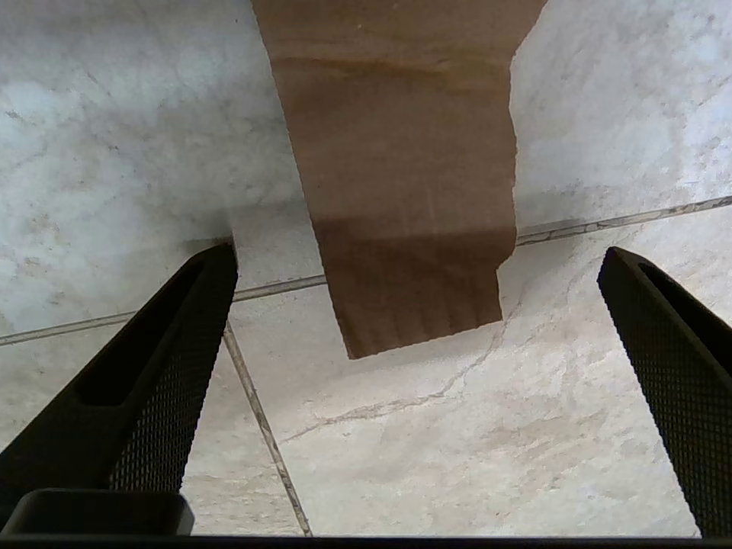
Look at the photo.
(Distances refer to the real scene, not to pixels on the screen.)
Report the point-to-point distance between pixel (168, 246) and pixel (534, 479). Answer: approx. 220 millimeters
Would you say pixel (246, 284) or pixel (534, 479) is farther from the camera? Answer: pixel (534, 479)
How far from pixel (508, 227) is pixel (601, 499)? Answer: approx. 226 millimeters
Compute the depth of pixel (168, 246) in camera coordinates. Answer: approx. 141 millimeters
which of pixel (579, 209) and pixel (601, 499) does the camera see from farther away Answer: pixel (601, 499)
So how far away from us is pixel (508, 227) in this picture? Answer: approx. 149 millimeters
